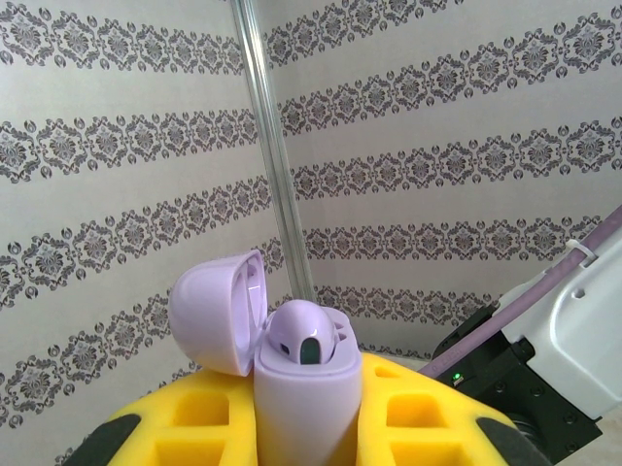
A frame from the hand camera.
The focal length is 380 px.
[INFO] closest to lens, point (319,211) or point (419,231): point (419,231)
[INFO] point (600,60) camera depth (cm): 49.1
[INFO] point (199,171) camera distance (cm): 66.4
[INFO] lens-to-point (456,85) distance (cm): 59.0
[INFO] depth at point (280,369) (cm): 6.7
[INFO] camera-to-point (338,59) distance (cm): 67.9
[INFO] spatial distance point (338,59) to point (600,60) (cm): 38.4
